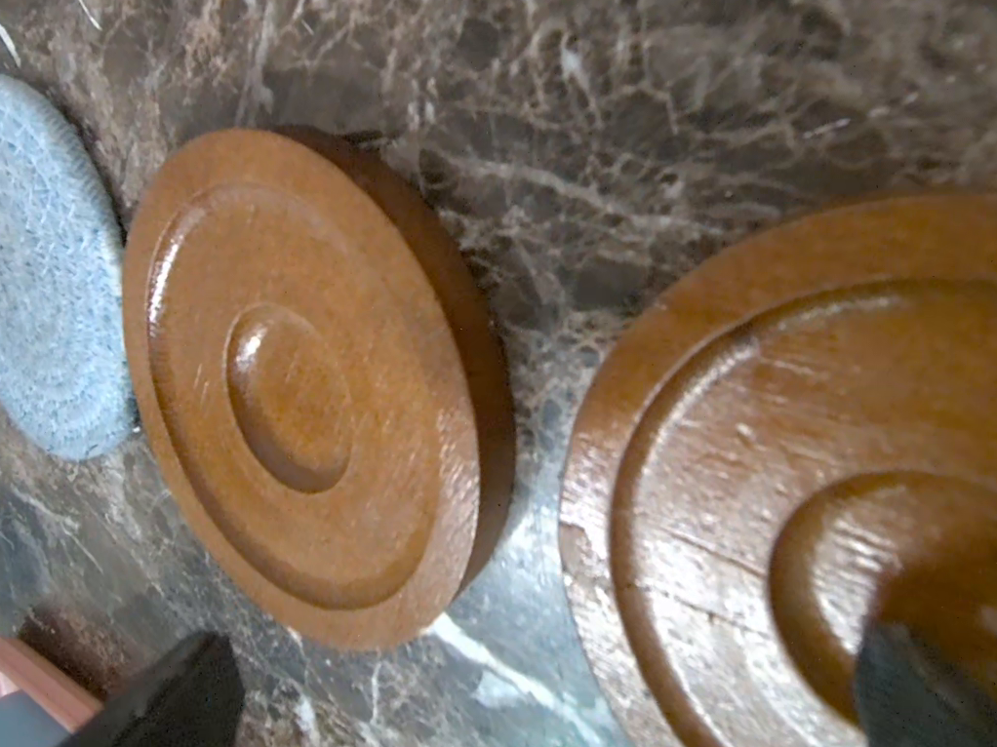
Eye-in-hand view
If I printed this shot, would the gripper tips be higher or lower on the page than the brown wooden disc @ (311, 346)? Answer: In the shot, the gripper tips appear lower than the brown wooden disc @ (311, 346).
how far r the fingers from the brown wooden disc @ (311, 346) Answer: The straight-line distance between the gripper tips and the brown wooden disc @ (311, 346) is 0.076 m.
